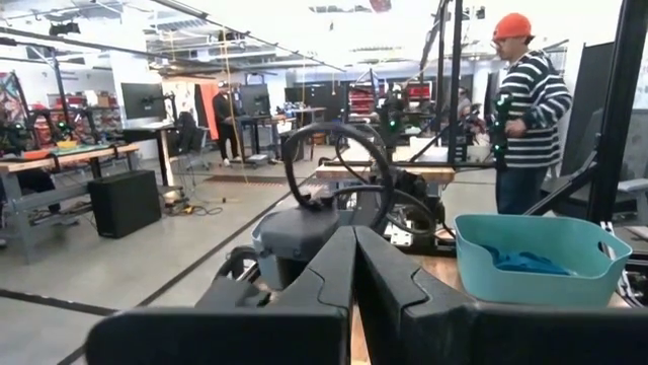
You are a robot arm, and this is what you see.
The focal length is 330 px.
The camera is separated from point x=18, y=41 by 13.5 feet.
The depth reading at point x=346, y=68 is 18.0 feet.
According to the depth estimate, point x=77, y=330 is 6.4 feet from the camera.
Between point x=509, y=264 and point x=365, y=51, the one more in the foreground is point x=509, y=264.
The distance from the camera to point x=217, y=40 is 17.6 feet.
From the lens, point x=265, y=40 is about 17.6 feet away.
